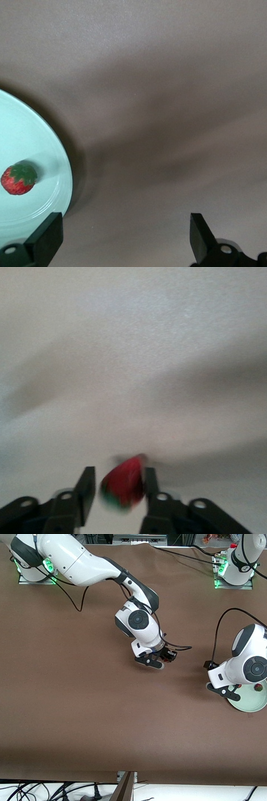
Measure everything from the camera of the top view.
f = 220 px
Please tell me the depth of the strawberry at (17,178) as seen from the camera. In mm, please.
The camera is 220 millimeters from the strawberry at (17,178).

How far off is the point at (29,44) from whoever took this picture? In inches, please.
The point at (29,44) sits about 7.9 inches away.

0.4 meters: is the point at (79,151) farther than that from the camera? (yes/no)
No

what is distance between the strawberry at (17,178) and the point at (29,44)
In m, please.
Somewhere around 0.131 meters.

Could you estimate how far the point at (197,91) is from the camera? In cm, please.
22.2 centimeters or so.

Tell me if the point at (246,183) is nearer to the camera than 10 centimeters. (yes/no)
No

